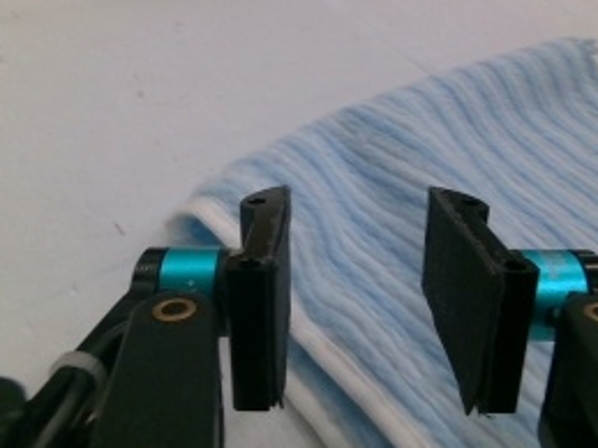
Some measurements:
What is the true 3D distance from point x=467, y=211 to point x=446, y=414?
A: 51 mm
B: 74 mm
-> B: 74 mm
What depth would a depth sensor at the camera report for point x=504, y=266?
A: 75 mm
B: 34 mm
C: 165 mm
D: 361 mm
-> A: 75 mm
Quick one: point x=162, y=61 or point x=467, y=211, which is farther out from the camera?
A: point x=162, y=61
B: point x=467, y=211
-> A: point x=162, y=61
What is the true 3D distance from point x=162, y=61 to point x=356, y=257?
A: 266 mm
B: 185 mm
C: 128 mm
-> C: 128 mm
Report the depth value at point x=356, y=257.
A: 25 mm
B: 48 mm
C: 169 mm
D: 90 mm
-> C: 169 mm
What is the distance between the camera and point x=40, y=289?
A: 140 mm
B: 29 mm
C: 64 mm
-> A: 140 mm
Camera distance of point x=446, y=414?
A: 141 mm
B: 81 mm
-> A: 141 mm
